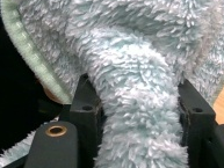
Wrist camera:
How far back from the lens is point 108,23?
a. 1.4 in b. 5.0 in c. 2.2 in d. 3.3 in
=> d. 3.3 in
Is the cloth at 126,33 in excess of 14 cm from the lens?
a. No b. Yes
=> a. No
